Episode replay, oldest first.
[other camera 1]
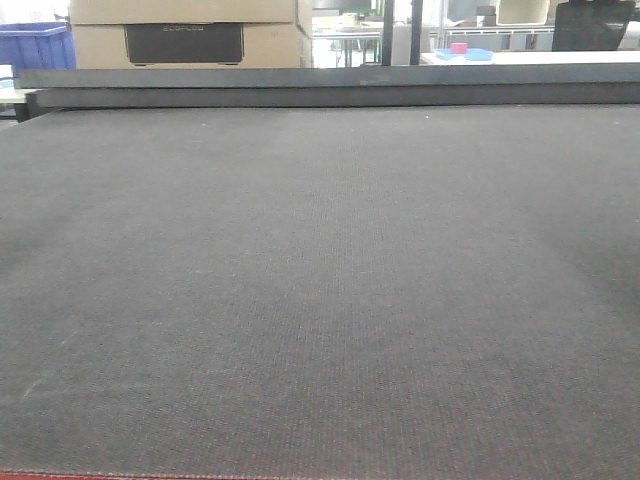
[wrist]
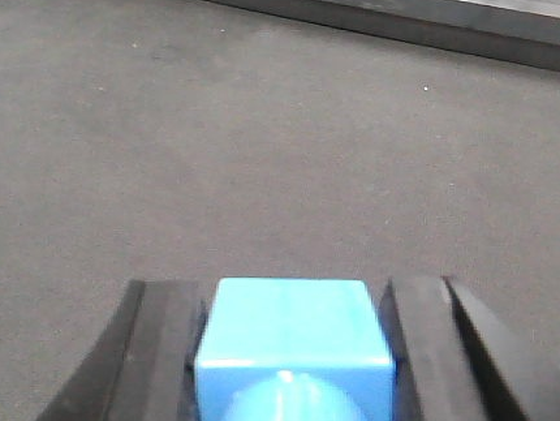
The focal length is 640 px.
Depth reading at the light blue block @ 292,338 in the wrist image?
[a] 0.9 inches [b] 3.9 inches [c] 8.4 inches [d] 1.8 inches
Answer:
[b]
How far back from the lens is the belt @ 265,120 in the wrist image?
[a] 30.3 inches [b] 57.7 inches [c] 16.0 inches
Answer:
[a]
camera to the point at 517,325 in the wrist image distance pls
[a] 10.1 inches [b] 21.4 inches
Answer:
[b]
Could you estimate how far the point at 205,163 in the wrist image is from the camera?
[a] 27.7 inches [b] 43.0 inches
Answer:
[a]
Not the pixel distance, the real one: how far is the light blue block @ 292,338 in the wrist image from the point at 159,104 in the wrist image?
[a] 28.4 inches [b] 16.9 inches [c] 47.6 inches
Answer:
[a]
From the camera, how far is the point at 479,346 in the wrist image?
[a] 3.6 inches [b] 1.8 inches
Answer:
[a]
